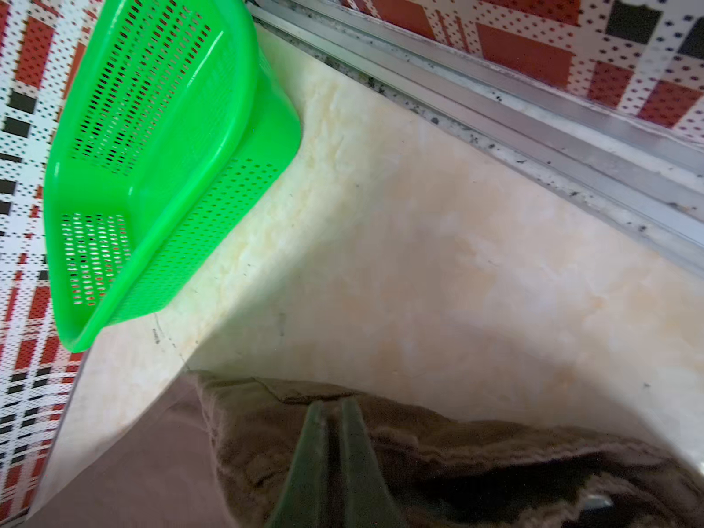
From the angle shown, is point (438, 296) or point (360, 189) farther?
point (360, 189)

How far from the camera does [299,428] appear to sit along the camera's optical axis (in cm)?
18.0

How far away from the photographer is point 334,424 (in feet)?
0.288

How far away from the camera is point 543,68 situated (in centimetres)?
21.5

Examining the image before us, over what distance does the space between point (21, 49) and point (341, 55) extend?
35.6cm

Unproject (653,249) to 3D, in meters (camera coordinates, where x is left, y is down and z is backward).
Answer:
(-0.149, -0.007, -0.160)

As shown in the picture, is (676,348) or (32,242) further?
(32,242)

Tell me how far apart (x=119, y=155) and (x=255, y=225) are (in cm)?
26.9

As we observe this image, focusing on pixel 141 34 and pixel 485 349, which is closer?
pixel 485 349

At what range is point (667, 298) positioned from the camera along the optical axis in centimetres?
15.6

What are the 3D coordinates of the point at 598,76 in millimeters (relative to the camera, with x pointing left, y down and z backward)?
(-150, -107, -193)

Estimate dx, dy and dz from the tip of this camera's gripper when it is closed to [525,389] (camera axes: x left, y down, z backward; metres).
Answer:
(-0.106, 0.018, -0.085)

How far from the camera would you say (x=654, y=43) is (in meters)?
0.152

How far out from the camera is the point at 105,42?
11.70 inches

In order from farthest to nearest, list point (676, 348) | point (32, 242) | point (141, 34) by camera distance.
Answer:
point (32, 242) > point (141, 34) > point (676, 348)

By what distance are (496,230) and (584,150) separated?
0.084 metres

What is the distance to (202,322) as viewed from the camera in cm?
33.2

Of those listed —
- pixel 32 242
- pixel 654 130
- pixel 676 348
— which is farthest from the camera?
pixel 32 242

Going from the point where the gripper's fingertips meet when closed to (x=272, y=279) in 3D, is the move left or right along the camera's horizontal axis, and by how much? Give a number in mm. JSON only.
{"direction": "left", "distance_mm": 71}

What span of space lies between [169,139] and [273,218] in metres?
0.238

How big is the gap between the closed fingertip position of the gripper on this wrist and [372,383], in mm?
137

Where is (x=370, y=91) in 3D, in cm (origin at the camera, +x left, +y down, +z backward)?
(-1.4, -13.1, -24.2)

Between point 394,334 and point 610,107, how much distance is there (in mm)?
203

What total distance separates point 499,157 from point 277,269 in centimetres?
19.8

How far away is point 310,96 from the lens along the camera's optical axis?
0.273 m

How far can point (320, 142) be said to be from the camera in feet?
0.867

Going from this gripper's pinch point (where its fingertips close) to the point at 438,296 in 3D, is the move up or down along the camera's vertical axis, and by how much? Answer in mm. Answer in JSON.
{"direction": "up", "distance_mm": 29}
